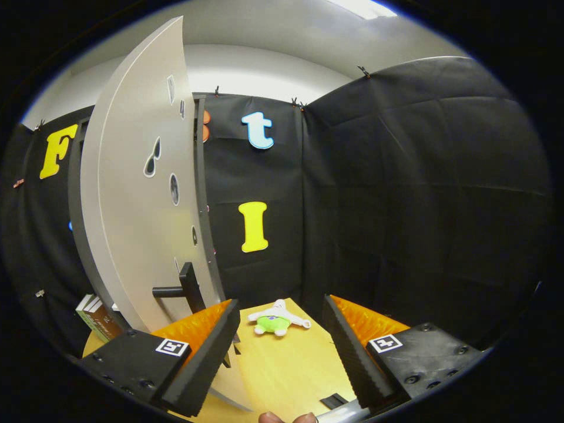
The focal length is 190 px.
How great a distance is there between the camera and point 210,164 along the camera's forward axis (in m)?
0.886

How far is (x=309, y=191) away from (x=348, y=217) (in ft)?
0.930

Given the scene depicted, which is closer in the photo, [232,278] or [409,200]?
[409,200]

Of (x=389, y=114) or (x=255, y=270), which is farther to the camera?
(x=255, y=270)

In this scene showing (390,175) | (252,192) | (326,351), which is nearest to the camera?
(326,351)

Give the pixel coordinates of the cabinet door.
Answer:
[145, 194]

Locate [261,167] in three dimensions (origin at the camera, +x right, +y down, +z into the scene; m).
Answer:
(-0.108, -0.263, 0.978)

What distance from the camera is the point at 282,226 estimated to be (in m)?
1.033

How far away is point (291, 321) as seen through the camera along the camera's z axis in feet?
2.057

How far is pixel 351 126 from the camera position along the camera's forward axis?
81.6 cm

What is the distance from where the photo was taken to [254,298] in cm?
99.2

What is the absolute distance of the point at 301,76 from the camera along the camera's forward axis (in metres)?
1.090

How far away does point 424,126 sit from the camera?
0.509m

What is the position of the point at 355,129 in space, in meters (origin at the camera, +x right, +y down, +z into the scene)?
(0.354, -0.455, 0.803)

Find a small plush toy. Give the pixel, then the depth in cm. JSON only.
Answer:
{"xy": [277, 320], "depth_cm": 61.0}

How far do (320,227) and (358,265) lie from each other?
0.321 meters

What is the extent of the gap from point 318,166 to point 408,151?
52.5 cm

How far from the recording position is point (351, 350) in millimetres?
70

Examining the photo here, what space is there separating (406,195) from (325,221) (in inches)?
19.34
